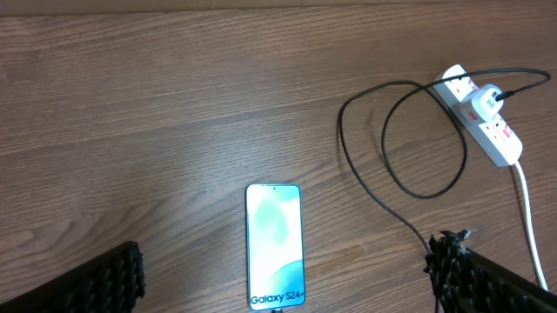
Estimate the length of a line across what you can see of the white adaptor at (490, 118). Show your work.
Physical span ≈ 17.8 cm
Edge pixels: (458, 79), (520, 154)
Span in the image = √((520 − 458)² + (154 − 79)²) = 97 px
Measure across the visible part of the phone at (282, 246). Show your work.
Physical span ≈ 7.4 cm
Edge pixels: (248, 247), (302, 246)
Span in the image = √((302 − 248)² + (247 − 246)²) = 54 px
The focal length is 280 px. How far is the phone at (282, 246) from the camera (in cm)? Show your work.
Depth = focal length × physical span / span in the image = 280 × 7.4 / 54 = 38.4 cm
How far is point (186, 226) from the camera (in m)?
0.352
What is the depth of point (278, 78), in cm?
42.4
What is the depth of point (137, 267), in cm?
9.0
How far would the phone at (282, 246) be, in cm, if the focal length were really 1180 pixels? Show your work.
Depth = focal length × physical span / span in the image = 1180 × 7.4 / 54 = 161.7 cm
